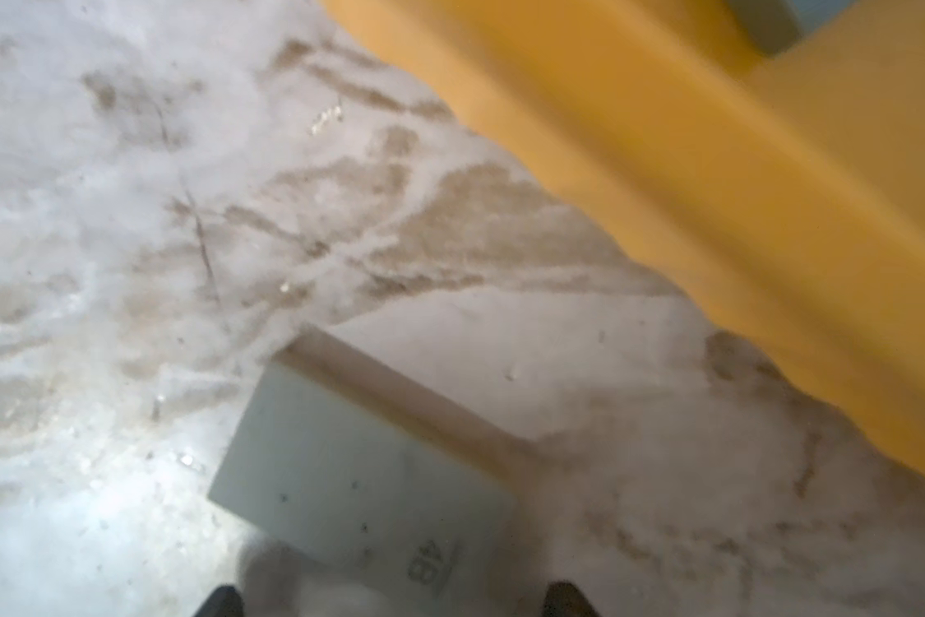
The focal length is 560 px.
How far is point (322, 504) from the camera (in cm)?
8.7
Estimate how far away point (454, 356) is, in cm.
9.5
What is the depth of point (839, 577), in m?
0.095
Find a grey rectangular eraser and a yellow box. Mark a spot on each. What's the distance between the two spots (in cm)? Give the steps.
Grey rectangular eraser: pixel (359, 461), depth ≈ 8.7 cm
Yellow box: pixel (913, 197), depth ≈ 8.7 cm
Difference in the image plane ≈ 9.5 cm
Depth difference = 8.7 - 8.7 = 0.0 cm
Distance = sqrt(difference in the image plane^2 + depth difference^2) = sqrt(9.5^2 + 0.0^2) = 9.5 cm
